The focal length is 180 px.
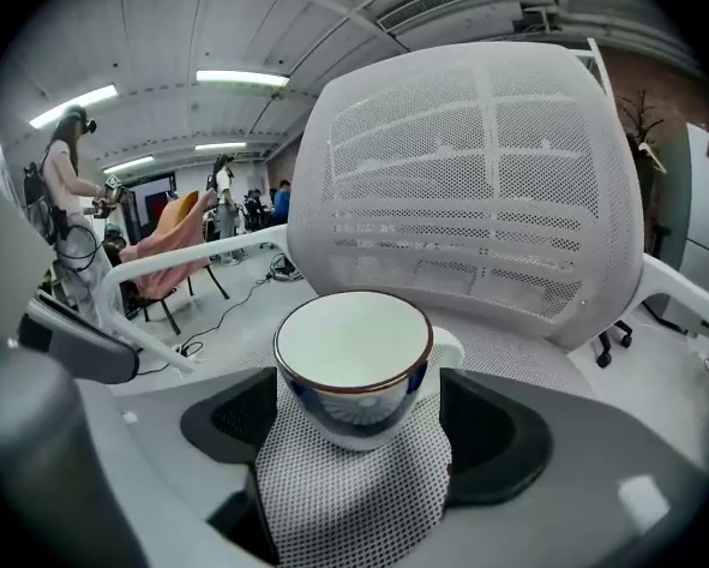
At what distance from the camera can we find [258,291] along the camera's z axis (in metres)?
1.37

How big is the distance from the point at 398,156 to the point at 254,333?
3.229 ft

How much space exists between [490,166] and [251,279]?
6.262 feet

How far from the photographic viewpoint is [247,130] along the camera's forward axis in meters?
3.23

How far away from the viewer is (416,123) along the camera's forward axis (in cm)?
17.2

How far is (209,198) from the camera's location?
103.5 centimetres

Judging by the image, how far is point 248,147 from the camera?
3.72 m

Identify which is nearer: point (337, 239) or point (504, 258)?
point (504, 258)

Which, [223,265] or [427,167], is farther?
[223,265]

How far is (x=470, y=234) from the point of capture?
17.8 centimetres

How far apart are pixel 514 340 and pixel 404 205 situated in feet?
0.71

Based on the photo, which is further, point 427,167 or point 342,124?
point 342,124

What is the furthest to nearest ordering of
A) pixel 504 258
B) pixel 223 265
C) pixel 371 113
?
pixel 223 265, pixel 371 113, pixel 504 258

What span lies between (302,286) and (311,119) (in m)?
1.24

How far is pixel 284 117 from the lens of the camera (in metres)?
3.06

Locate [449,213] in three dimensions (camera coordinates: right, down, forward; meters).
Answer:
(0.106, -0.079, 0.182)

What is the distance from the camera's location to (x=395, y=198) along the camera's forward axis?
0.21 metres

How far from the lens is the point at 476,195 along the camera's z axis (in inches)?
6.29

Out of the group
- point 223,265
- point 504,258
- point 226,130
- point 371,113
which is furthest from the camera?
point 226,130

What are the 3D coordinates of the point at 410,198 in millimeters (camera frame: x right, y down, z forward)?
(67, -101, 198)

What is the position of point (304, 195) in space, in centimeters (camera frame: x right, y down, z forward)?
(-7.5, -13.3, 25.0)

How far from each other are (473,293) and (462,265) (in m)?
0.04

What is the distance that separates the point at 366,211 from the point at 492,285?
0.596ft
